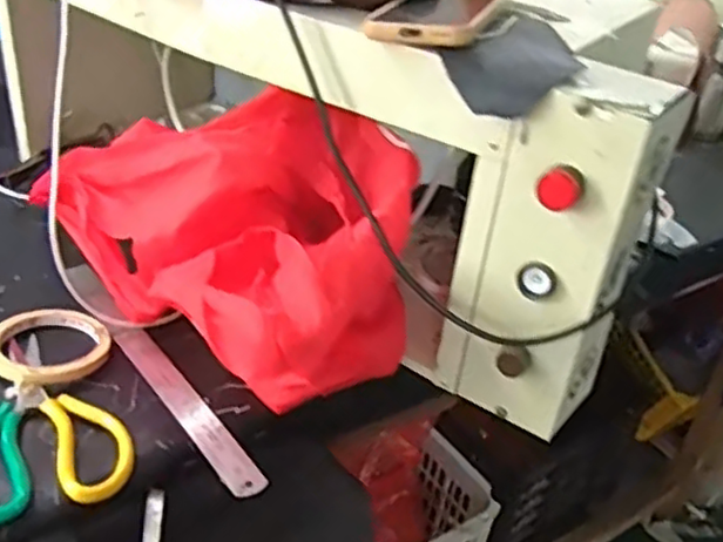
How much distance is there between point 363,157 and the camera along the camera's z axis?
0.68 meters

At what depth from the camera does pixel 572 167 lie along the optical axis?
0.51m

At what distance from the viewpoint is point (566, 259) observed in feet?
1.78

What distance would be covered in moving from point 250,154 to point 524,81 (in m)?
0.24

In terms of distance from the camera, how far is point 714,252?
94.0 centimetres

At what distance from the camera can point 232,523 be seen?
0.60m

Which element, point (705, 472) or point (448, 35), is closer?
point (448, 35)

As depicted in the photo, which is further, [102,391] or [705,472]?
[705,472]

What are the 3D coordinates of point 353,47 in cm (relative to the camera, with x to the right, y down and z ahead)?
(-0.5, -16.0, 55.9)

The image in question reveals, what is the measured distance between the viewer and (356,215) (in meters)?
0.64

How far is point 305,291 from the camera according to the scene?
21.06 inches

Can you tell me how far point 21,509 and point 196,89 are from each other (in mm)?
697

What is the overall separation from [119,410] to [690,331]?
104.2 cm

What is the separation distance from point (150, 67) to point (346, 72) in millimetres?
415

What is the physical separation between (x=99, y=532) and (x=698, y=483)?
1.23 metres

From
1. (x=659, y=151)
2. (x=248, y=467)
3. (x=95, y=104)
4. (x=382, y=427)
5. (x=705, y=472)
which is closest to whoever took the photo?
(x=659, y=151)

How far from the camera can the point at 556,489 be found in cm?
124.8

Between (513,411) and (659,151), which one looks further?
(513,411)

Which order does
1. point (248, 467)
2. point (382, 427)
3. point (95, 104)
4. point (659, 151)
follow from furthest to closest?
point (95, 104) > point (382, 427) > point (248, 467) > point (659, 151)

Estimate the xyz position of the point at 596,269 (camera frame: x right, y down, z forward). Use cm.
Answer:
(16.2, -0.1, 53.1)

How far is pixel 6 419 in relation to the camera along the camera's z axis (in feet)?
1.88

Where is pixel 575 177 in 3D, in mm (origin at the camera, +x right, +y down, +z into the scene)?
(140, -61, 506)

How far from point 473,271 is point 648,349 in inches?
37.06
